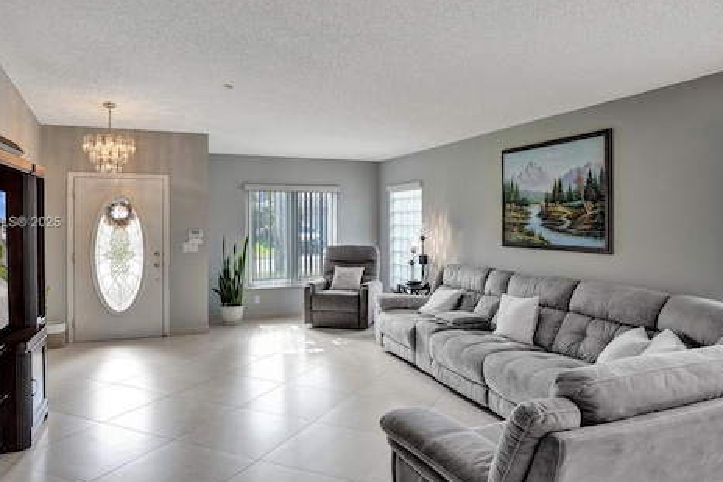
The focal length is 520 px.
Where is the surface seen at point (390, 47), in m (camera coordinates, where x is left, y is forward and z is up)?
(-0.18, 3.13, 1.17)

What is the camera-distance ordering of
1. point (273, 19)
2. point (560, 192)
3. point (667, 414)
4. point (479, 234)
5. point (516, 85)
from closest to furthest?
point (667, 414) < point (273, 19) < point (516, 85) < point (560, 192) < point (479, 234)

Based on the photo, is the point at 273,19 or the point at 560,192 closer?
the point at 273,19

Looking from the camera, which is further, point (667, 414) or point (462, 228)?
point (462, 228)

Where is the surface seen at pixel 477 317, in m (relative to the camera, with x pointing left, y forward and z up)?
(-1.14, 5.15, -0.74)

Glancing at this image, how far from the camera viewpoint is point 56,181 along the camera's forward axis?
5993mm

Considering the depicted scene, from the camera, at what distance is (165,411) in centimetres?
404

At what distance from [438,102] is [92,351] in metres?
4.54

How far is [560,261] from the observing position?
5.00 metres

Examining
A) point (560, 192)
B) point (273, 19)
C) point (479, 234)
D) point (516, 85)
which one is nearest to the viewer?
point (273, 19)

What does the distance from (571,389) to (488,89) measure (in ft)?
9.45

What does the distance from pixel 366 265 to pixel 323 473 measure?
4.78 m

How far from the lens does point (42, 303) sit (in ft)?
12.6

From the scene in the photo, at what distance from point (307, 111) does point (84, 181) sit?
3.03 m

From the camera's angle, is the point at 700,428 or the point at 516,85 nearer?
the point at 700,428

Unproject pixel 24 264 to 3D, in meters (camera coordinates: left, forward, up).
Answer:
(2.27, 3.52, -0.16)

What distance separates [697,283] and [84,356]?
18.8 ft

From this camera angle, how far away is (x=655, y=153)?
4028mm

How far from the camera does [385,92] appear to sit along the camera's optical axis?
13.9 feet

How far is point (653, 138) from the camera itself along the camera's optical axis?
159 inches

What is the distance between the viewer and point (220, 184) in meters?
7.86

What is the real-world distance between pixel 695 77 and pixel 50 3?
160 inches

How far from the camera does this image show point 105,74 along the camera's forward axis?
372 cm
